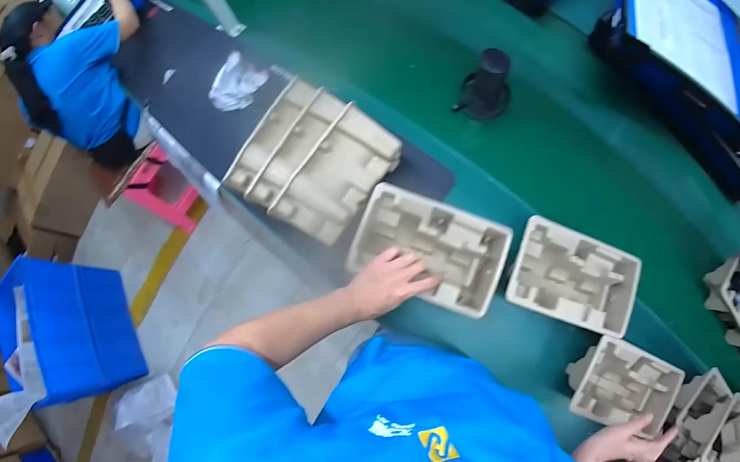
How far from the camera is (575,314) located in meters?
0.485

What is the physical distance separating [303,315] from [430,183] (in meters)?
0.367

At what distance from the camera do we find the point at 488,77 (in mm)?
575

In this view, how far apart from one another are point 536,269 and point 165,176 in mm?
1790

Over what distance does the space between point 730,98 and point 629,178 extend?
44.1cm

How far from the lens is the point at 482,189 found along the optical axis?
0.673 meters

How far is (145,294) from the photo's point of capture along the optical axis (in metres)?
1.525

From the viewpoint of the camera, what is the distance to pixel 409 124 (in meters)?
0.719

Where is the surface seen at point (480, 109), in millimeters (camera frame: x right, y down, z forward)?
(205, -235, 632)

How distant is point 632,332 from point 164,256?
1841 millimetres

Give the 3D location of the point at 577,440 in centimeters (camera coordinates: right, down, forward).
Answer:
(46.2, 48.0, 61.0)

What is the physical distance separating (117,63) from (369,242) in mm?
1043

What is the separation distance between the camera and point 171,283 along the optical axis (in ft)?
5.012

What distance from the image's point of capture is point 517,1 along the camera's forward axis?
711 millimetres

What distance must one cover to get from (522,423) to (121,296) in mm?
1903

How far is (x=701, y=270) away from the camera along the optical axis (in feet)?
1.883

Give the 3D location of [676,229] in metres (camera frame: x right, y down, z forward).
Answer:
(0.707, -0.015, 0.606)

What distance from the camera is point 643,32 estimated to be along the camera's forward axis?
1.972 ft
